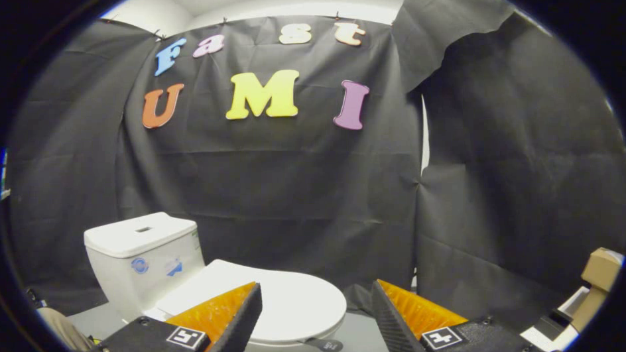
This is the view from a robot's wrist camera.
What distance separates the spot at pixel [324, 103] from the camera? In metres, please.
1.060 m

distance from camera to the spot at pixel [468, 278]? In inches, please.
20.4 in

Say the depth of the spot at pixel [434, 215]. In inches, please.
31.6 in

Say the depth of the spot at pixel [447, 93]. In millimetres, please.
706 mm

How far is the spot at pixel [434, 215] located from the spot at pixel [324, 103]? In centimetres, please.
82.0 cm

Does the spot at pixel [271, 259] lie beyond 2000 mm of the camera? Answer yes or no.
no

